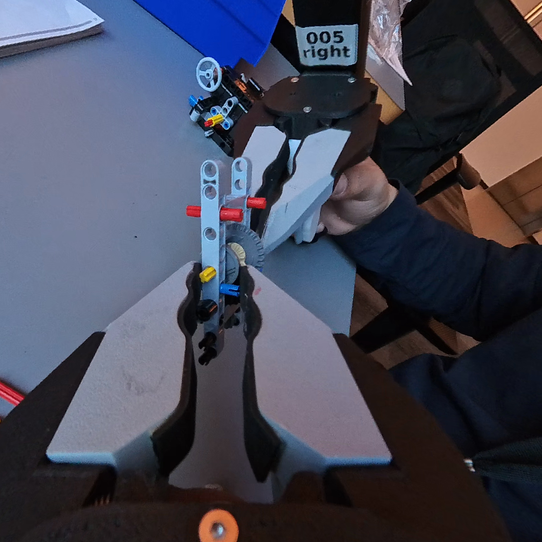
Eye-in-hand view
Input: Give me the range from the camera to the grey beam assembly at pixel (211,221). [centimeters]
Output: 13.2
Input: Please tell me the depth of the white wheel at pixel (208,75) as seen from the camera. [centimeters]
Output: 28.6
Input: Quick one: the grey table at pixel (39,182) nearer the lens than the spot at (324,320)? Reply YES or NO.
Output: YES
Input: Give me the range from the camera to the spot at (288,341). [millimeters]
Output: 92
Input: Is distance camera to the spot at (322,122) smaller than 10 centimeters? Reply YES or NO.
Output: NO
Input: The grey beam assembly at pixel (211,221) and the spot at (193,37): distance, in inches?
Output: 13.9
